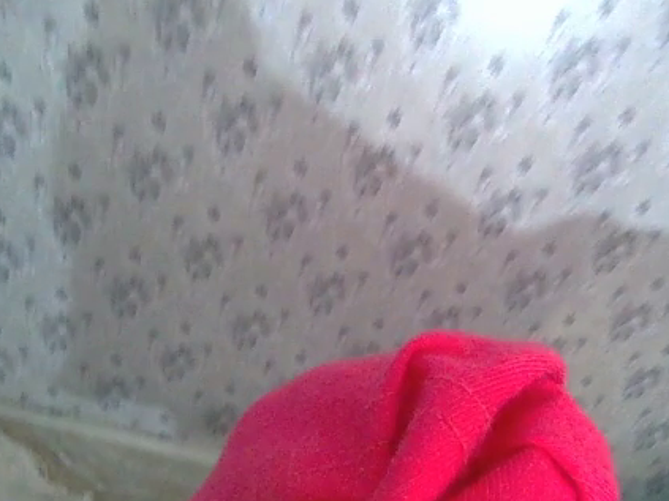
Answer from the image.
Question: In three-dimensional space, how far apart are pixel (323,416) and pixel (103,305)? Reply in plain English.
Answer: Straight line: 549 mm.

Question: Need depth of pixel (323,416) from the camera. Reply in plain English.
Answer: Pixel (323,416) sits about 91 mm away.

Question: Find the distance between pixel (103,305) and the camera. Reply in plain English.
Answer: Close to 596 mm.

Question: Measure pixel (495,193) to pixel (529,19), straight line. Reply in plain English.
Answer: Straight line: 139 mm.

